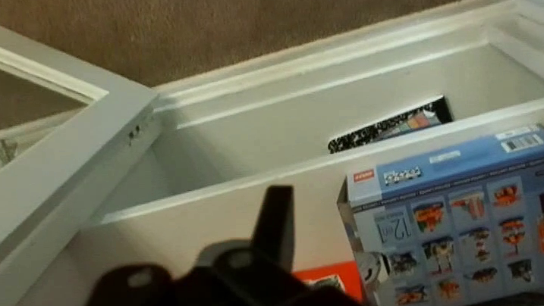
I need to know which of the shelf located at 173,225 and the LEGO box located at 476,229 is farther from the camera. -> the shelf
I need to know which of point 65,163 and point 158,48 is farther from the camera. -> point 158,48
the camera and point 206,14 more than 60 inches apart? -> no
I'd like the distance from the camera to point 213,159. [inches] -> about 34.4 inches
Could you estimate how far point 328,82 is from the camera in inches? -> about 32.1 inches
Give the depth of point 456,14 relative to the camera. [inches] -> about 31.6 inches
